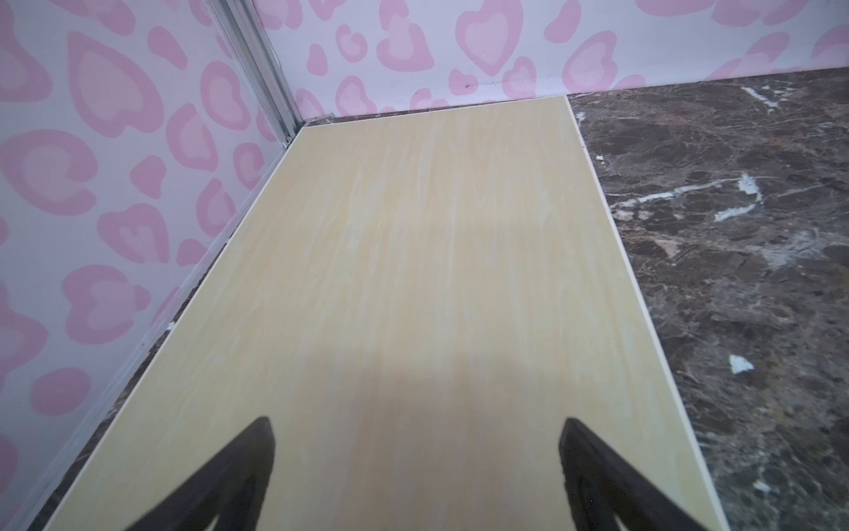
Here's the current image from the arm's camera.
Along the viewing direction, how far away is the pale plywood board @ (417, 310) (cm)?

I'd say 18.9 centimetres.

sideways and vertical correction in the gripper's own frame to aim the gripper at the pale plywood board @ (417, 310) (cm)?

Shift 0.1 centimetres to the right and 2.2 centimetres down.

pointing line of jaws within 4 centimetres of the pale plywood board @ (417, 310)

yes

